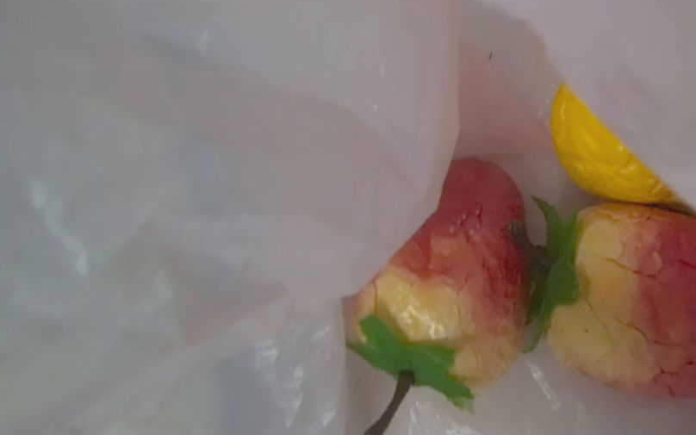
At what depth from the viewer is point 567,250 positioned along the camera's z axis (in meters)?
0.150

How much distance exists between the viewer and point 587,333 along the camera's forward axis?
0.471 feet

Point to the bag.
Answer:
[56,59]

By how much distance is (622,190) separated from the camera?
14.5 cm

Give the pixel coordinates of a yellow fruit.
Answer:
(592, 158)

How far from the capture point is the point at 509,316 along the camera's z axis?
0.145 meters

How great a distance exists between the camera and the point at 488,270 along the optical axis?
0.144 metres

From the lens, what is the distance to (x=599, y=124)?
0.148m

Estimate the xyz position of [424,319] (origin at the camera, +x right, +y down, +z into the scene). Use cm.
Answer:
(1.9, 2.3, 14.0)

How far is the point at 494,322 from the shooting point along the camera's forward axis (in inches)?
5.60

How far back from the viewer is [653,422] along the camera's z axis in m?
0.164

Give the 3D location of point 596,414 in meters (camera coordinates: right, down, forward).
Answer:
(0.077, 0.057, 0.172)
